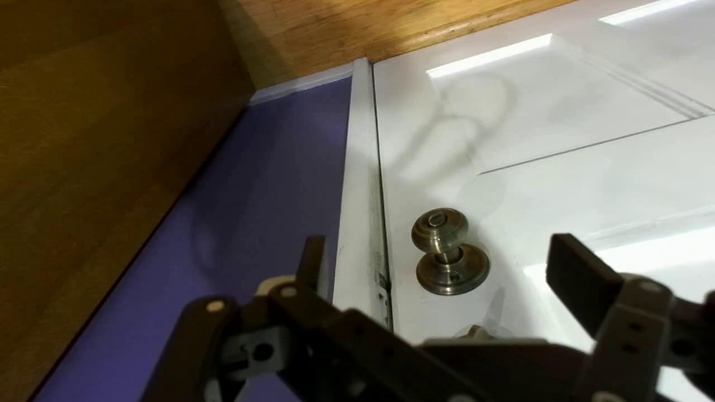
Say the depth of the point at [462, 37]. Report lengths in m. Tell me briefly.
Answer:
1.090 m or so.
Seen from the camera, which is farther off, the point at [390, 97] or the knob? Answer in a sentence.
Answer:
The more distant is the point at [390, 97].
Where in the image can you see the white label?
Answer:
I'd need a view that shows the white label, and this one doesn't.
